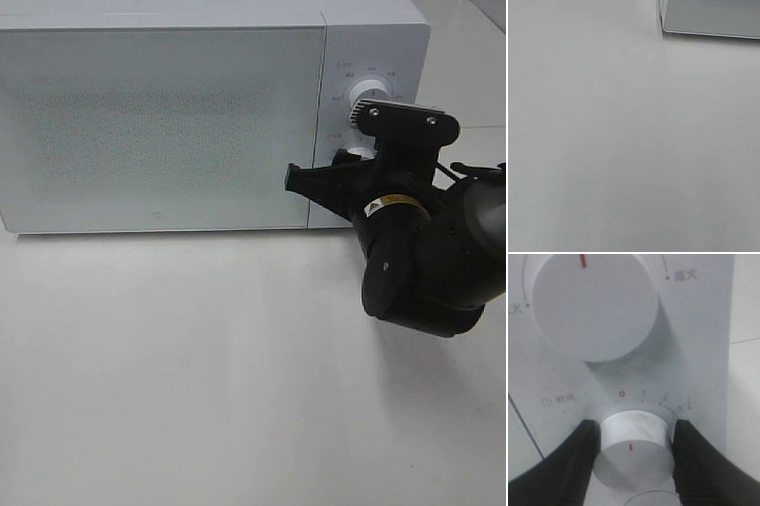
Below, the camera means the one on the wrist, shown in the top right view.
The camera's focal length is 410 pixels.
The table located at column 582, row 114 is how far from the camera? approx. 45.2 cm
Quick check: how far is the spot at column 686, row 52 from the table located at column 582, row 114? approx. 16.1 cm
Of the spot at column 599, row 28 and the spot at column 759, row 157, is the latter farther from the camera? Reply YES or NO. NO
Tell me the distance from the viewpoint to the spot at column 563, row 223. approx. 37.6 cm
I'd like to know the distance between the spot at column 759, row 157 and the spot at column 734, row 99. approx. 7.9 cm
Okay, the spot at column 734, row 99 versus the spot at column 710, row 213: which one's closer to the camera? the spot at column 710, row 213
What is the distance between the camera and the spot at column 554, row 107? approx. 45.5 cm
the spot at column 686, row 52 further than 100 cm from cam
Reply YES or NO. NO
